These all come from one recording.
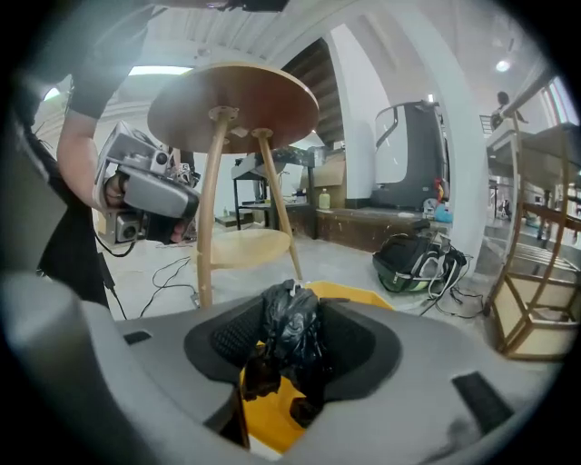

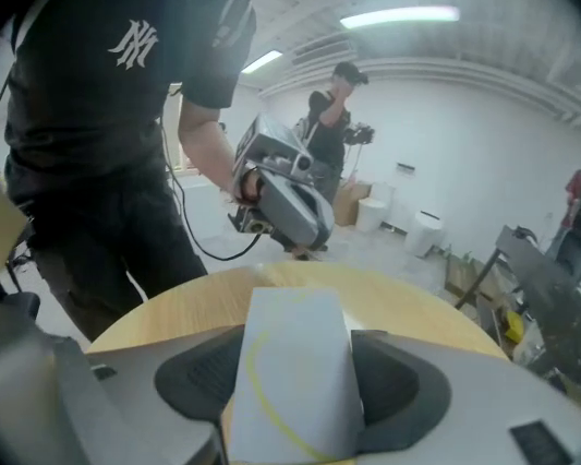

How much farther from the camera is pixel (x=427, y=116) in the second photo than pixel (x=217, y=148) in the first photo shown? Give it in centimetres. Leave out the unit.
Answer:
143.2
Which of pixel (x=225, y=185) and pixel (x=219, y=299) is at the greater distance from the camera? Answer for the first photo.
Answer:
pixel (x=225, y=185)
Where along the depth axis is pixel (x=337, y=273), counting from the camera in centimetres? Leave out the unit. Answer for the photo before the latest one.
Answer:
74.2
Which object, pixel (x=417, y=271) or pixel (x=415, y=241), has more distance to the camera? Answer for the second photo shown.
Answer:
pixel (x=415, y=241)
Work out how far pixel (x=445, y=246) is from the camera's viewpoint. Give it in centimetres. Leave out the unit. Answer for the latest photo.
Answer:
193.7
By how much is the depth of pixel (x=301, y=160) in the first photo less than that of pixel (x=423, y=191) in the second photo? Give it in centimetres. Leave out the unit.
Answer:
97.7
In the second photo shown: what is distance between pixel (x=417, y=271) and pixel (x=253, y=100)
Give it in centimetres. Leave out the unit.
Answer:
524.2
